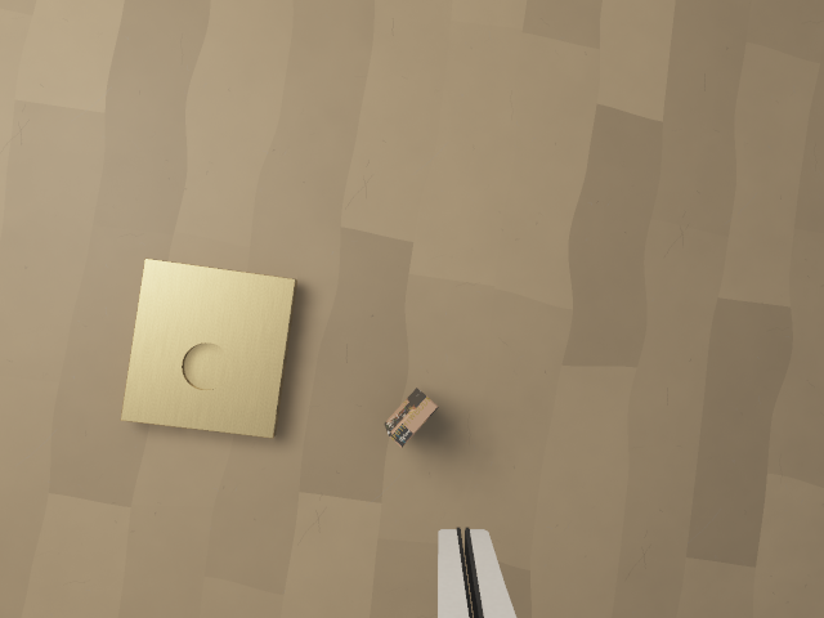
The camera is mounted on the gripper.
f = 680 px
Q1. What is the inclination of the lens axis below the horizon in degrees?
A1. 84 deg

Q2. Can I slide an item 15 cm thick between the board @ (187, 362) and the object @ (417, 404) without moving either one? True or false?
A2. false

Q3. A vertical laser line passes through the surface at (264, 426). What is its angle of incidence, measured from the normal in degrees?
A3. 0 deg

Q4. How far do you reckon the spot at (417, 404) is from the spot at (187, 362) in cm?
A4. 16 cm

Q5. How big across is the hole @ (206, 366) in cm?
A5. 3 cm

